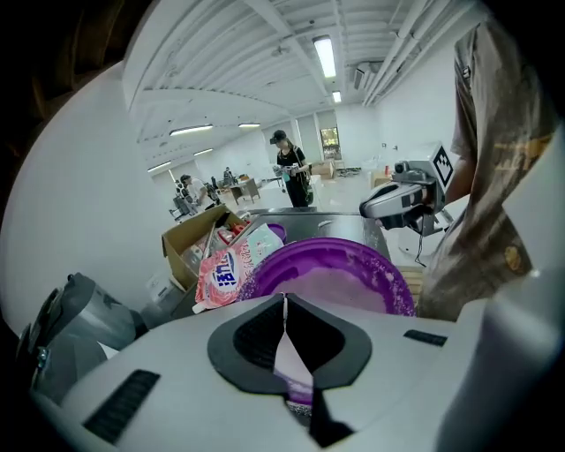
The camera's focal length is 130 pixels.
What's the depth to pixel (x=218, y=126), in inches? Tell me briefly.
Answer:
134 inches.
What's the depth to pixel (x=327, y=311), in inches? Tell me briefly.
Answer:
3 inches.
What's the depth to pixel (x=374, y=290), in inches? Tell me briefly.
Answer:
5 inches.
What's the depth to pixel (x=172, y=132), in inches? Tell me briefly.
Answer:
89 inches.
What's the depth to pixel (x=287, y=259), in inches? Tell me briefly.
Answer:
7 inches.
